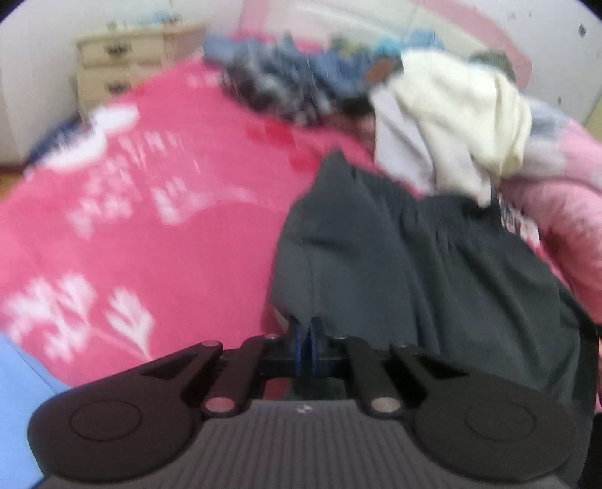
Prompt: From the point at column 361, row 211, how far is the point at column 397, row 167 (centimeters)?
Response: roughly 23.5cm

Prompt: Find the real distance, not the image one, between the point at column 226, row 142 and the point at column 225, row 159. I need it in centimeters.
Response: roughly 4.5cm

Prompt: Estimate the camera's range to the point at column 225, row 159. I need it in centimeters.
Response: roughly 34.2cm

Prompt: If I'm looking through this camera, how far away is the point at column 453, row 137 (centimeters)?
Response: roughly 40.2cm

